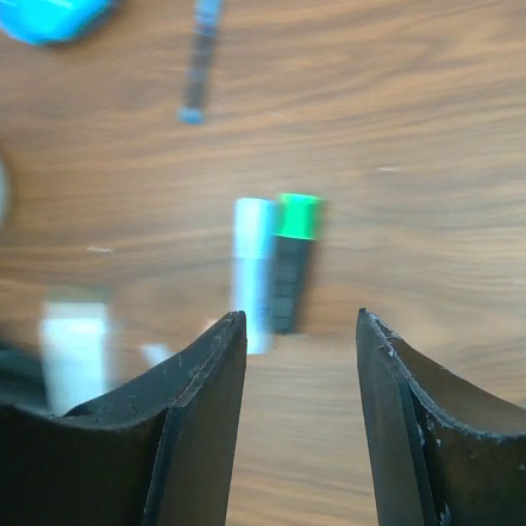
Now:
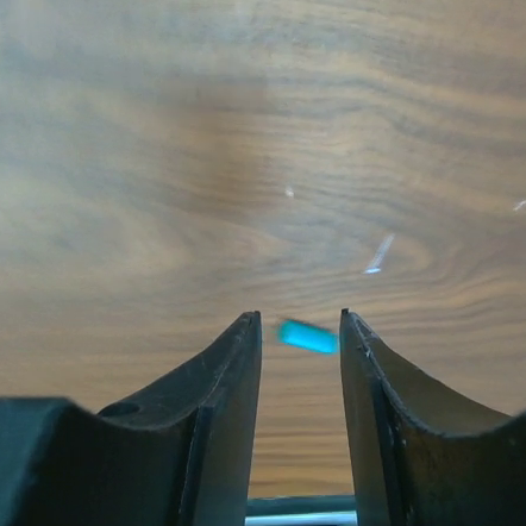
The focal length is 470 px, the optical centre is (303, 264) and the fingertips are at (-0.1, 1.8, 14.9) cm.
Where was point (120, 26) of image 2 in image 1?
[403, 190]
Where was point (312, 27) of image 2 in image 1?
out of view
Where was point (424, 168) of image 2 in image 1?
out of view
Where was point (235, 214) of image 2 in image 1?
[479, 302]
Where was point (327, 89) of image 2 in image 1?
out of view
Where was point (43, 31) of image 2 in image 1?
[362, 201]
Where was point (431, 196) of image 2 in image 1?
out of view
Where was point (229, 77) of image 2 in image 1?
[467, 208]
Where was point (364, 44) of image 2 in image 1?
out of view
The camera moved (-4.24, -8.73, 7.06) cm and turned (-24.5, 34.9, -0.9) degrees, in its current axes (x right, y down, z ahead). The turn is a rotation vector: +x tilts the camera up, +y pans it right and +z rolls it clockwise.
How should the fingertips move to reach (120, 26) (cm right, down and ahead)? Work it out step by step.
Match in image 1: (403, 190)
Lens distortion: small
Corrected for the turn = (403, 190) rotated by (24.5, -34.9, 0.9) degrees = (93, -68)
Parallax in y = -68 - 26 = -94 px
Pixels from centre = -68 - 264 = -332 px
Depth = (focal length · move down - pixels from centre · move ahead) / parallax = (470 · (-8.73) - (-332) · 7.06) / (-94) = (-4103.1 - (-2343.92)) / (-94) = -1759.18 / (-94) = 18.7 cm
Right of the camera ≈ -7.4 cm
Down from the camera ≈ -9.6 cm
Offset = (right, down, depth) - fingertips = (-7.4, -9.6, 18.7) - (-0.1, 1.8, 14.9) = (-7.3, -11.4, 3.8) cm
Between the fingers? no
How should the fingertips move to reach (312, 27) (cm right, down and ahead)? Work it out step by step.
Match in image 1: out of view, so can't triangulate
Estimated depth ≈ 20.6 cm
Right of the camera = (x - centre x) · depth / focal length = (312 - 303) · 20.6 / 470 = 0.4 cm
Down from the camera = (y - centre y) · depth / focal length = (27 - 264) · 20.6 / 470 = -10.4 cm
Offset = (right, down, depth) - fingertips = (0.4, -10.4, 20.6) - (-0.1, 1.8, 14.9) = (0.5, -12.2, 5.7) cm
Between the fingers? no
